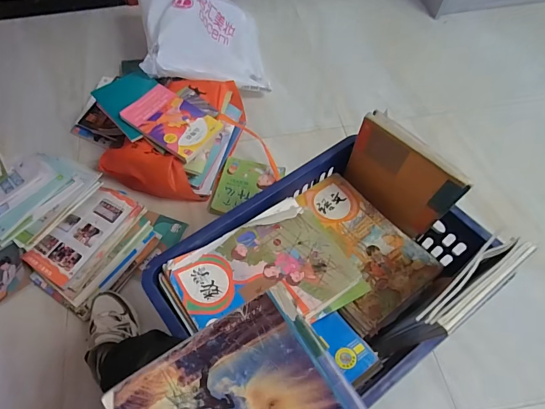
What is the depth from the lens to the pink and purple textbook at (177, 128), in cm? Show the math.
Edge pixels: (136, 101), (208, 144)
True size across the line of sight: about 21.5 cm
Size in pixels = sqrt((208 - 136)^2 + (144 - 101)^2) = 84 px
Focal length: about 360 px
Distance = focal length * true size / size in pixels = 360 * 21.5 / 84 = 92.1 cm
